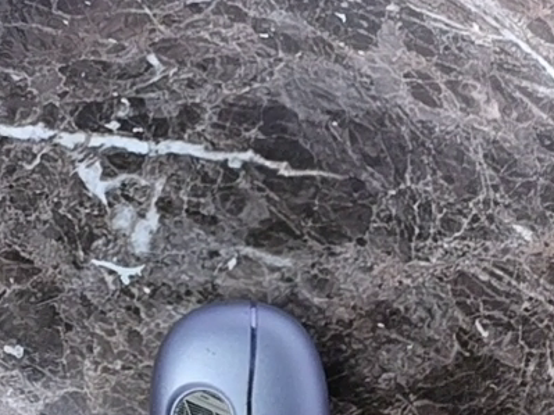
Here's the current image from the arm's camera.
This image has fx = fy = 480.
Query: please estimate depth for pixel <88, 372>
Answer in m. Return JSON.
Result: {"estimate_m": 0.134}
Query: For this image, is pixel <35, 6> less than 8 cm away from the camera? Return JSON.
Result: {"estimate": false}
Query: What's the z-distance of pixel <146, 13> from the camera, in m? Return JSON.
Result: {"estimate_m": 0.193}
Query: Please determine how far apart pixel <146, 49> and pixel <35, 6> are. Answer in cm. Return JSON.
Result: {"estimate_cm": 7.2}
